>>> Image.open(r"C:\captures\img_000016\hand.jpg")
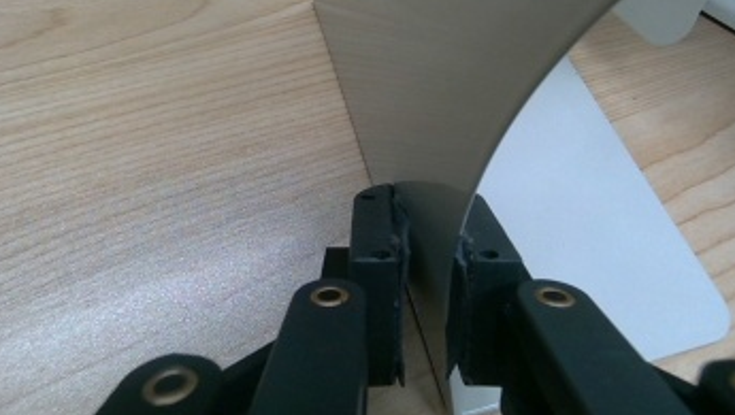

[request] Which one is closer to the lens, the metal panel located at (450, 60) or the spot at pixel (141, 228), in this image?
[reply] The metal panel located at (450, 60), it seems.
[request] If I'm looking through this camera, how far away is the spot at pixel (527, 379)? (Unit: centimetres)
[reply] I'd estimate 6.7 cm.
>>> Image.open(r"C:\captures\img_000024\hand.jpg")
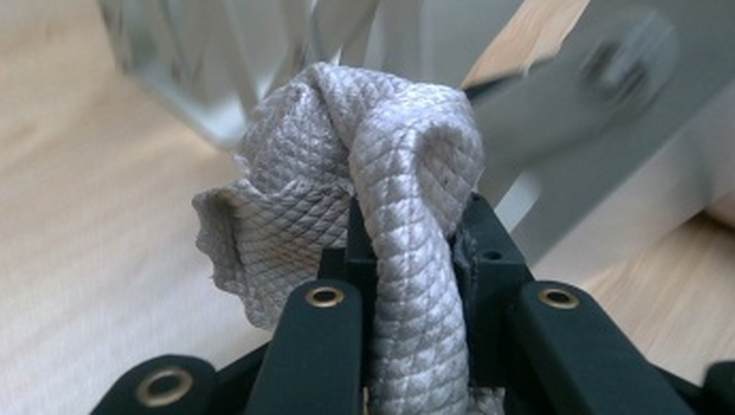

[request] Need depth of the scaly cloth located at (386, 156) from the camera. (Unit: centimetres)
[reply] 8.1 cm.
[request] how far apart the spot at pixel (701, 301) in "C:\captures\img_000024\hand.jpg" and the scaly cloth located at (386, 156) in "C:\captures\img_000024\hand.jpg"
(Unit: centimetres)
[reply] Approximately 24.0 cm.
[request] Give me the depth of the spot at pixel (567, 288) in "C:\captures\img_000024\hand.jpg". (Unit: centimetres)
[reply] Looks like 7.5 cm.
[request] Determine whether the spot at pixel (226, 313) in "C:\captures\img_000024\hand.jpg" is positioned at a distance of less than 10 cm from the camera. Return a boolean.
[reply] false
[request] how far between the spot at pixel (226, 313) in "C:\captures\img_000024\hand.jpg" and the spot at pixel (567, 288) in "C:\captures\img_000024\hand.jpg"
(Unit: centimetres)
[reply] 14.7 cm
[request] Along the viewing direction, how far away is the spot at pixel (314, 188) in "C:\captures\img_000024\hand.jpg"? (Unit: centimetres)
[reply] Somewhere near 10.8 cm.
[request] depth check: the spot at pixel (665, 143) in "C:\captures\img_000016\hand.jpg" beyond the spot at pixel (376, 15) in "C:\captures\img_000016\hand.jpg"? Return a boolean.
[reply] true
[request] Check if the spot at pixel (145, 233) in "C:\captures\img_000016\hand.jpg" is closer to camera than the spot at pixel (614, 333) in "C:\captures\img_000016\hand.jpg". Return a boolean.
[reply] false
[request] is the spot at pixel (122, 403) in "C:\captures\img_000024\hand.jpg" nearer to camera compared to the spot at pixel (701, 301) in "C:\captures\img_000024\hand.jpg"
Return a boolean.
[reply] true
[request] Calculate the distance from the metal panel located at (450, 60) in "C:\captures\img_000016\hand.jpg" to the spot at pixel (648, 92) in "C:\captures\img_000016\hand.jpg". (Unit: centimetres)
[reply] approx 13.1 cm
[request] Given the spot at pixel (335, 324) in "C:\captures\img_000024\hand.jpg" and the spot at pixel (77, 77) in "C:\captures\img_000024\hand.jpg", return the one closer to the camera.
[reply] The spot at pixel (335, 324) in "C:\captures\img_000024\hand.jpg" sits closer.
